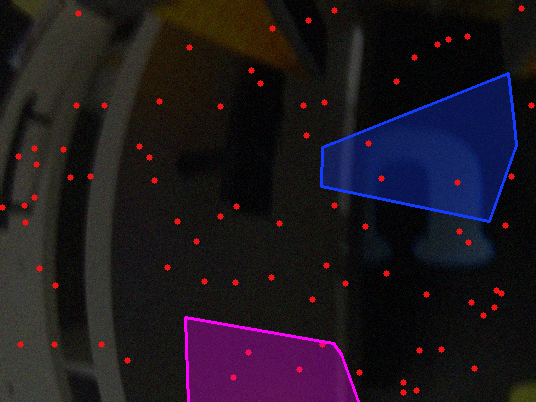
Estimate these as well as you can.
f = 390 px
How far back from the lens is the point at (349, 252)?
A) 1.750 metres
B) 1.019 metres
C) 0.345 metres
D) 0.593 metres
C) 0.345 metres
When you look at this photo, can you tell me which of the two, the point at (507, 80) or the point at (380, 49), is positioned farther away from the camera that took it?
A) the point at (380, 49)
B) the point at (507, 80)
A) the point at (380, 49)
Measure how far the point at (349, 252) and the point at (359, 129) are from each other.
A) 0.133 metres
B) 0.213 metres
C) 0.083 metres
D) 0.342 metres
A) 0.133 metres
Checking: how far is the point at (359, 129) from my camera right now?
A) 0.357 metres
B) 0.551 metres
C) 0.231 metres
A) 0.357 metres
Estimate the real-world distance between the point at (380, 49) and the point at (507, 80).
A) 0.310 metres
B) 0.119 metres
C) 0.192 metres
A) 0.310 metres
